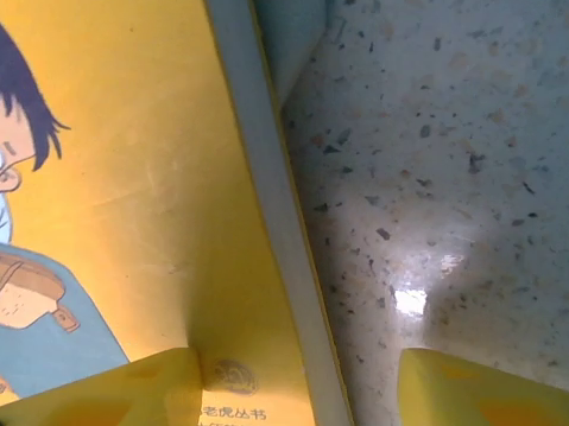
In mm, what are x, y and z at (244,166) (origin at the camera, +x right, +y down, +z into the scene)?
(-6, -7, 71)

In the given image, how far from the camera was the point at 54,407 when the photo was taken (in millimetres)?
70

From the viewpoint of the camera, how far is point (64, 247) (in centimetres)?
9.1

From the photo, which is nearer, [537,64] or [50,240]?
[537,64]

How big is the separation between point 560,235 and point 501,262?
0.011 metres

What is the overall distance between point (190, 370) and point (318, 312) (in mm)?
27

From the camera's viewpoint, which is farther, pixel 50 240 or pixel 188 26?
pixel 50 240

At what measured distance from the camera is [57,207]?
0.283 feet

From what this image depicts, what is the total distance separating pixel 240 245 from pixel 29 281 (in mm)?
53

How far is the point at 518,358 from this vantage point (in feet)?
0.293

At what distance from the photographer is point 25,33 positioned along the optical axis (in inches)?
2.79

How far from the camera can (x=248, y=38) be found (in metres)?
0.071

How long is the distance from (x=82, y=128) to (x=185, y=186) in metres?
0.020

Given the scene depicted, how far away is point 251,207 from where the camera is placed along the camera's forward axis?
74 millimetres

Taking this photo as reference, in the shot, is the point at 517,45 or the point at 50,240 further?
the point at 50,240

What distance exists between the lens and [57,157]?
3.18 inches

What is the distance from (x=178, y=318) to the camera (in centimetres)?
9.0

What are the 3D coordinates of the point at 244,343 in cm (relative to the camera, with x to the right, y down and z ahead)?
(-0.8, 2.5, 8.8)

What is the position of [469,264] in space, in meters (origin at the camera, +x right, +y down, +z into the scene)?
(0.035, 0.009, 0.086)

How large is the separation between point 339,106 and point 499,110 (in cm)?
2.8

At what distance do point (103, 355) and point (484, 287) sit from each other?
8.1 cm
